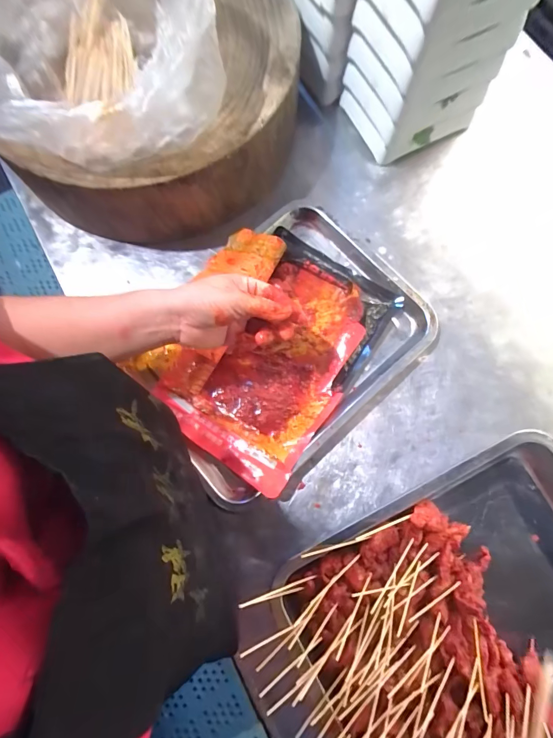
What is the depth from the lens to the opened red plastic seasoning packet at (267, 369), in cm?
45.4
